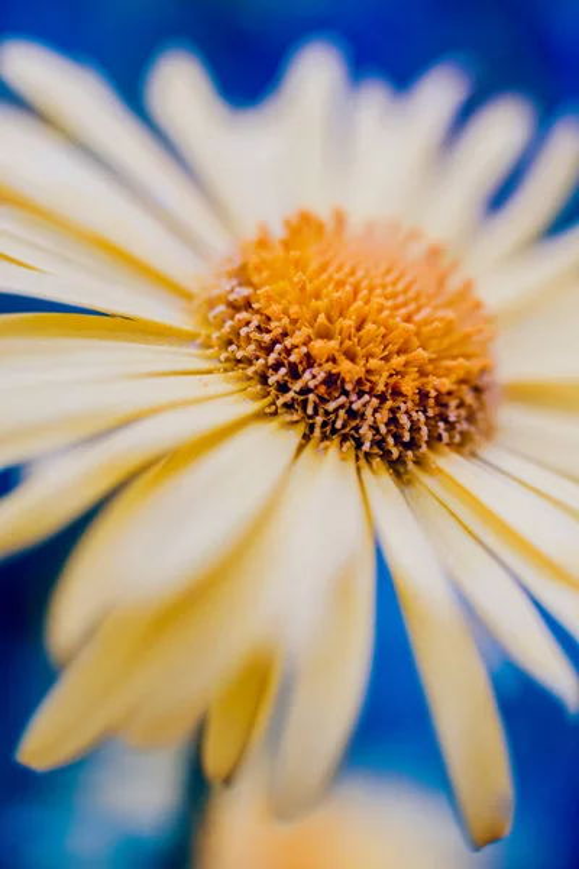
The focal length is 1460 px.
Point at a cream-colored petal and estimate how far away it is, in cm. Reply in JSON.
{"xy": [446, 668], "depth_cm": 6.8}
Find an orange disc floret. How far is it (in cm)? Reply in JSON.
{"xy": [359, 336], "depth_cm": 8.0}
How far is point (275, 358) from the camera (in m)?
0.079
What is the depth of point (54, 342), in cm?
7.3
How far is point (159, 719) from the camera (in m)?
0.063
